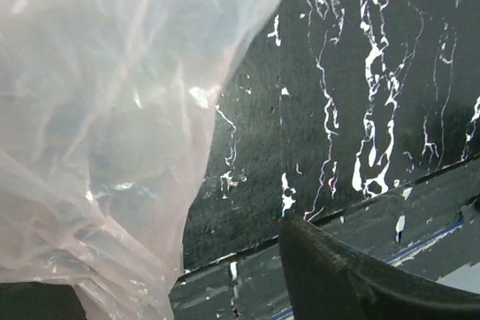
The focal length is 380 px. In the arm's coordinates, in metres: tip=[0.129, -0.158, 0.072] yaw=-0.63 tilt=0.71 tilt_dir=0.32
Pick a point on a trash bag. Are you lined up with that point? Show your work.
Trash bag: pixel (28, 71)
Where the gripper would land if lowered straight down: (143, 178)
Error right in the image ≈ -0.048 m
Error up in the image ≈ 0.054 m
Image right, in the arm's axes = (cos(yaw), sin(yaw)) = (cos(-0.63), sin(-0.63)) = (0.808, -0.589)
Image up, in the arm's axes = (-sin(yaw), cos(yaw)) = (0.589, 0.808)
Move = error right · image right + error up · image up = -0.048 · (0.808, -0.589) + 0.054 · (0.589, 0.808) = (-0.007, 0.072) m
Goal = tip + move = (0.129, -0.158) + (-0.007, 0.072) = (0.122, -0.086) m
Length of the move = √((-0.007)² + 0.072²) = 0.072 m
Lined up (within 0.02 m)? 0.072 ≥ 0.02, so no
